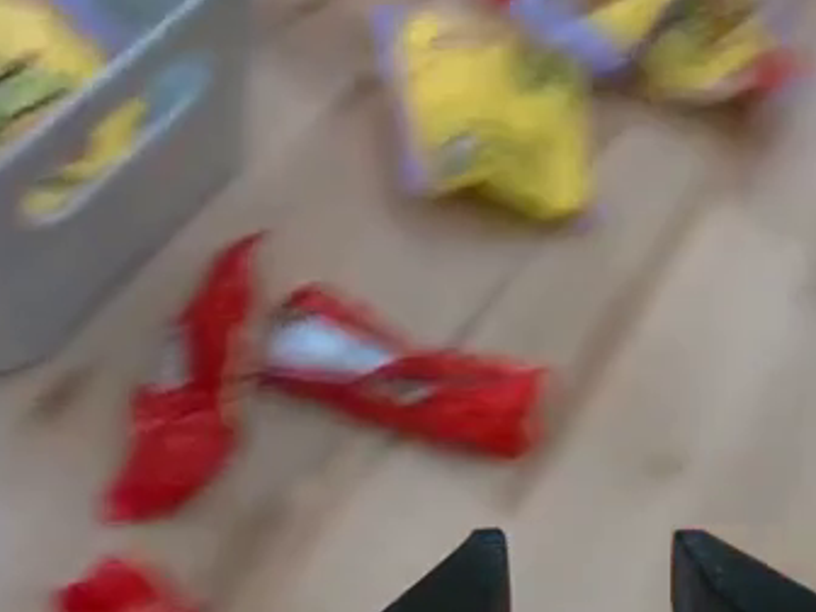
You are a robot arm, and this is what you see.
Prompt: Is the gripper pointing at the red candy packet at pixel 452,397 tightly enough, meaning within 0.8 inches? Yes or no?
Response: No.

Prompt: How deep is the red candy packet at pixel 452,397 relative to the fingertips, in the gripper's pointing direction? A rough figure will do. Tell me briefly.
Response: Roughly 5 inches.

